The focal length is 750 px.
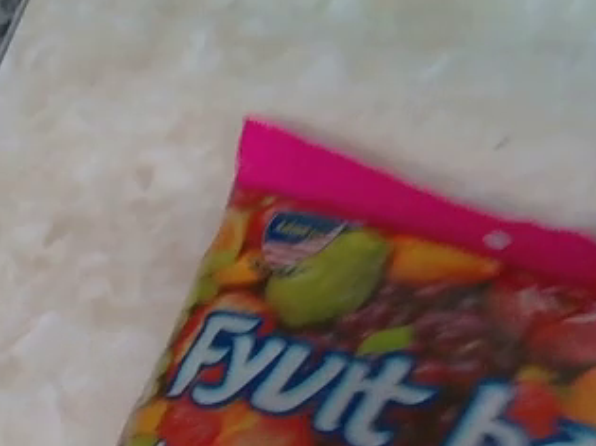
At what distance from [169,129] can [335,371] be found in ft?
0.567

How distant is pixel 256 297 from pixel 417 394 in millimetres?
68

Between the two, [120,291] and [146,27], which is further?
[146,27]

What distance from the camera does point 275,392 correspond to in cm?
22.0

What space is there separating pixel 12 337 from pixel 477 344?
0.670 feet

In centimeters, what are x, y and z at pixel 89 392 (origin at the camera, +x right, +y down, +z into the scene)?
(-8.4, 6.8, 29.2)

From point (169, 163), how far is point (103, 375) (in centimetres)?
10.1

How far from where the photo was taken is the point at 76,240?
1.088 ft

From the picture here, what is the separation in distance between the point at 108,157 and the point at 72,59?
0.071 meters

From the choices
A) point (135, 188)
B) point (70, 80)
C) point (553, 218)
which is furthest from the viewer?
point (70, 80)

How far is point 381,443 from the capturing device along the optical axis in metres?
0.199

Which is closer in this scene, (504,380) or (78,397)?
(504,380)

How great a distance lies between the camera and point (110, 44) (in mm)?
386

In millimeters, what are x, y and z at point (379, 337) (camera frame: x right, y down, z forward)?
(24, 34, 222)

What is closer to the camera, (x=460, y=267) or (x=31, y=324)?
(x=460, y=267)

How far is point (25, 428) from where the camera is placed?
29.1cm

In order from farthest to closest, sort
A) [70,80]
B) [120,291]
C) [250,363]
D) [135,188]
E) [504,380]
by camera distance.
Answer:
[70,80], [135,188], [120,291], [250,363], [504,380]

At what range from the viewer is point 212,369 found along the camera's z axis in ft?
0.770

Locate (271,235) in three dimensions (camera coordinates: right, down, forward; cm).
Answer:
(-1.0, 0.5, 26.6)

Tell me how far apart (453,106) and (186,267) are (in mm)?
129

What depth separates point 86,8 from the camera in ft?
1.326

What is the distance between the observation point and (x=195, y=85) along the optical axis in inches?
14.13

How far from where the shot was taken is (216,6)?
380mm
